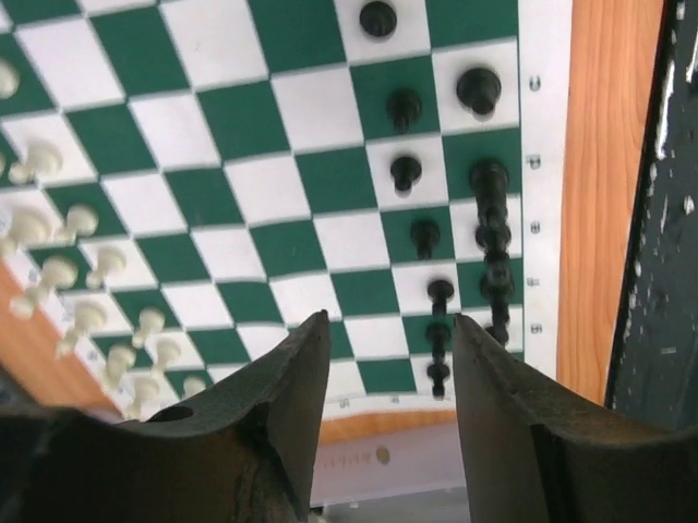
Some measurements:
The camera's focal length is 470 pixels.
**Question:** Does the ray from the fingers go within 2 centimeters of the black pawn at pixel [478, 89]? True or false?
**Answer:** False.

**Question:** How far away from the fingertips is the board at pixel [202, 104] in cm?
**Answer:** Around 15.0 centimeters.

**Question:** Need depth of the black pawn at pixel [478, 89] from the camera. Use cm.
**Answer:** Around 20.3 centimeters.

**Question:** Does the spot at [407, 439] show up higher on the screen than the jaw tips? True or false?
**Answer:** False.

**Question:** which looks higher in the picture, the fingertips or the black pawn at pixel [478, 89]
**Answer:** The black pawn at pixel [478, 89].

